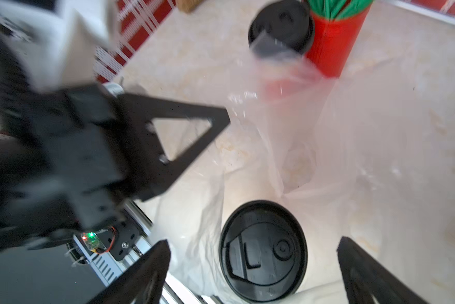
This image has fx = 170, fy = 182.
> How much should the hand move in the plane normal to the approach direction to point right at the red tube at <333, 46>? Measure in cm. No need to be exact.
It's 13 cm to the right and 11 cm up in the gripper's frame.
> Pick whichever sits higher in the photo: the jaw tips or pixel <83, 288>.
In the photo, the jaw tips appear higher than pixel <83, 288>.
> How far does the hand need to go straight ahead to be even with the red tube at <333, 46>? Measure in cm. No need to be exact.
Roughly 26 cm ahead of the tips.
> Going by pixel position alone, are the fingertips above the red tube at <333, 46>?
No.
